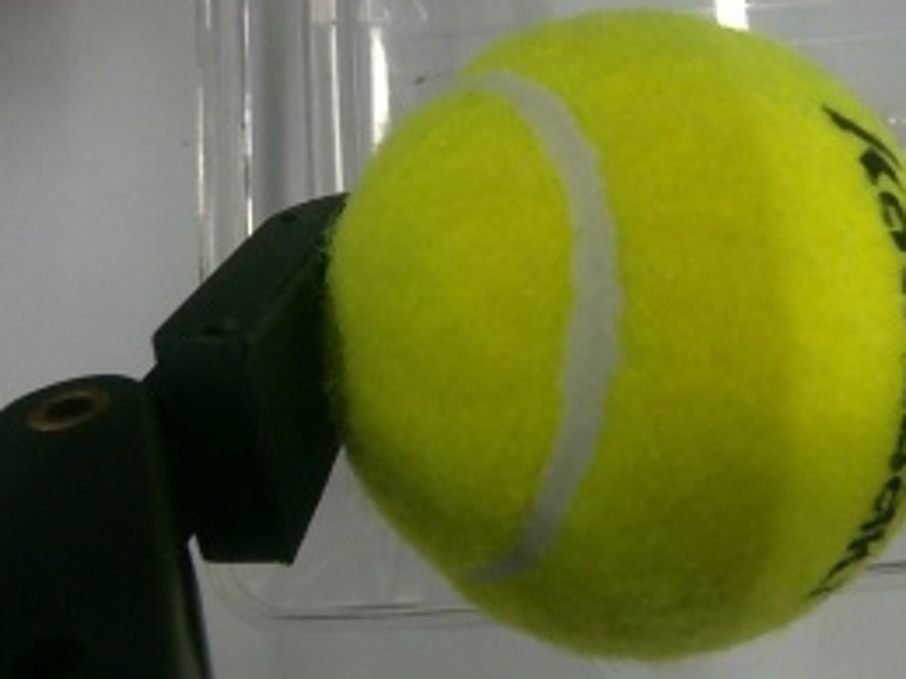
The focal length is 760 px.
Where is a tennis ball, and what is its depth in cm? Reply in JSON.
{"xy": [645, 299], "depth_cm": 6.5}
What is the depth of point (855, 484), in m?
0.069
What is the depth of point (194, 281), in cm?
18.9
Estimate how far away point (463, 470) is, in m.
0.071
